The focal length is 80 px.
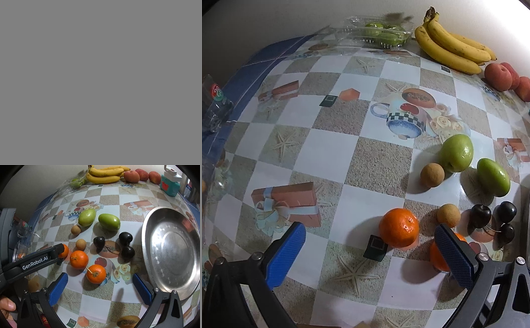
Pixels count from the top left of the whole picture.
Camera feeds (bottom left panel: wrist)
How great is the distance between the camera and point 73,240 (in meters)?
0.198

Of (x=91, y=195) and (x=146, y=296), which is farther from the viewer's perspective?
(x=91, y=195)

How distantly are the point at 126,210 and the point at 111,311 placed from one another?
0.250 metres

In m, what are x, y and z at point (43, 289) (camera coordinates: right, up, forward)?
(-0.063, -0.043, 0.062)

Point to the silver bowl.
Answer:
(172, 250)

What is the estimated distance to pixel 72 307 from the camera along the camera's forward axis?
0.477ft

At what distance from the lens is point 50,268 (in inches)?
7.67

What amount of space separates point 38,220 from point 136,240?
490 millimetres

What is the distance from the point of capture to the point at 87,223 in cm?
17.8

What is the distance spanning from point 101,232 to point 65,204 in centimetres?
24.4

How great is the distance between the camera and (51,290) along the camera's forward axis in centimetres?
6.3

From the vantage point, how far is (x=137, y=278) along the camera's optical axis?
91 mm

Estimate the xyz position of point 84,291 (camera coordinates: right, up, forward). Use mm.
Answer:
(-35, -89, 153)

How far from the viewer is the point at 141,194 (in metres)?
0.184

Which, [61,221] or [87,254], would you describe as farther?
[61,221]

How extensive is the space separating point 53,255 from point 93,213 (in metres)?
0.143

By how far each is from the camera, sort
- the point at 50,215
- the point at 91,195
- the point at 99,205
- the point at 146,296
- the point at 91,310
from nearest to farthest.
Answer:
the point at 146,296, the point at 91,310, the point at 99,205, the point at 91,195, the point at 50,215

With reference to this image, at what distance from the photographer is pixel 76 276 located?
6.57 inches
